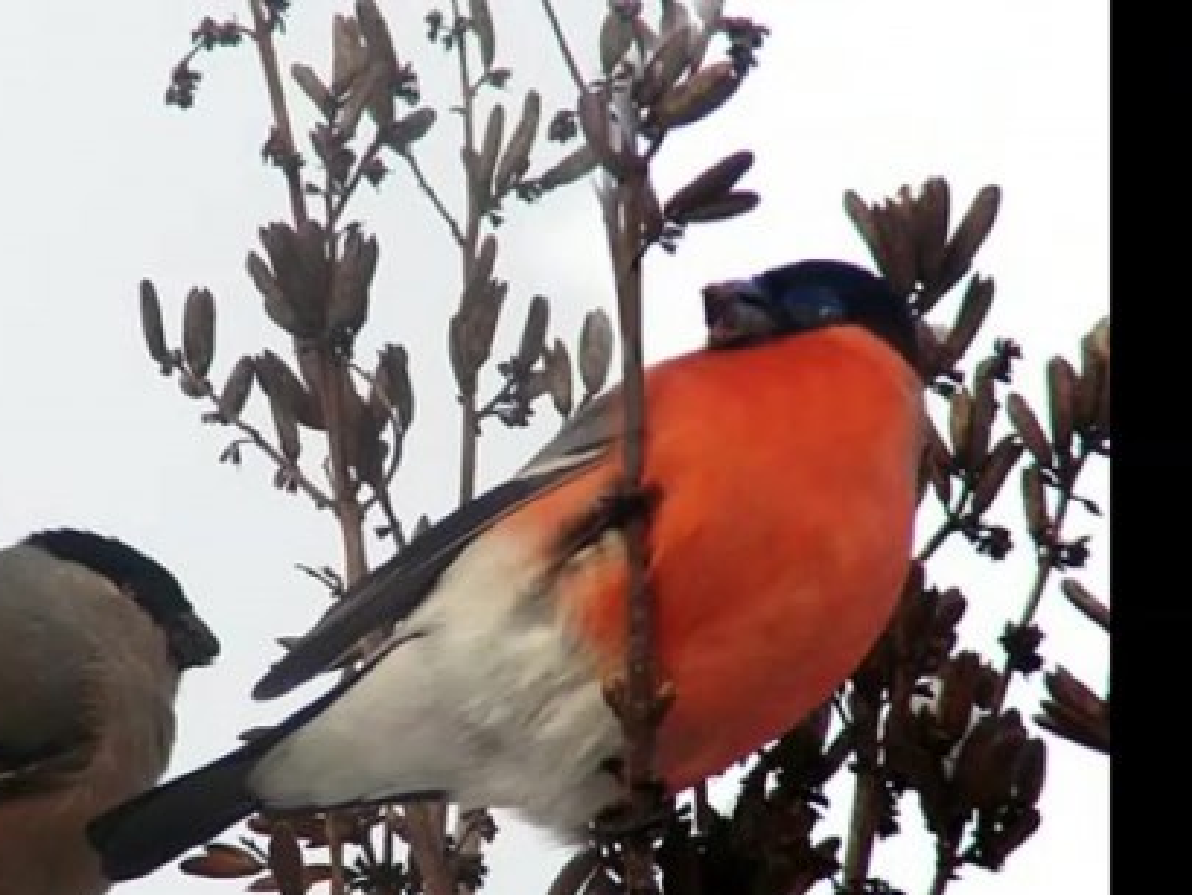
Query: Next: overall length of the bird perched on branch at (552,587). A rough figure will do. Don't use digits.
Result: one hundred forty-eight millimetres
Query: Please work out how wide the bird perched on branch at (552,587) is. A rough figure will do. Don't use digits.
Result: fifty-seven millimetres
